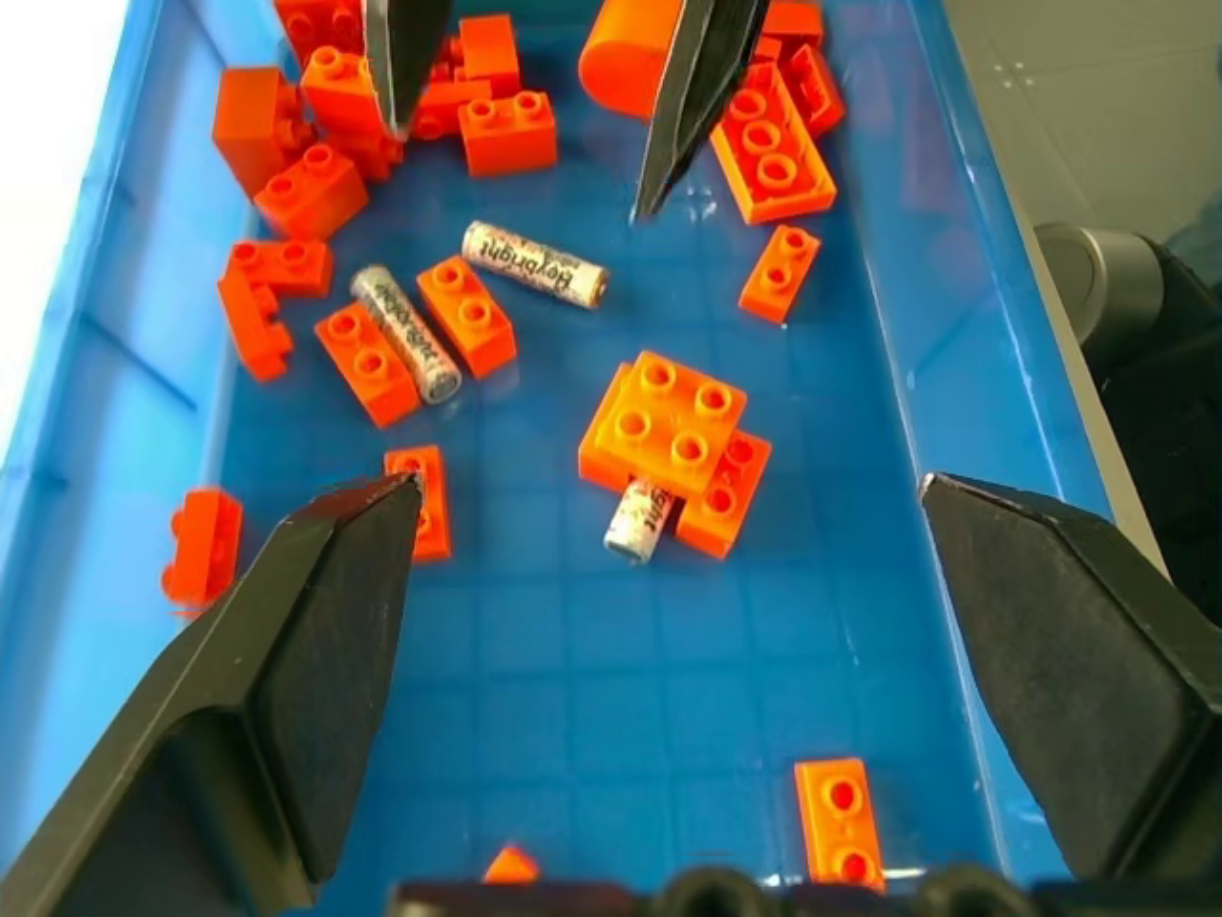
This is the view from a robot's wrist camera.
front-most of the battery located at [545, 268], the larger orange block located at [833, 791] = The larger orange block
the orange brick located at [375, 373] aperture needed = 15 millimetres
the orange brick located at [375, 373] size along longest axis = 34 millimetres
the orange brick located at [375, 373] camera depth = 206 millimetres
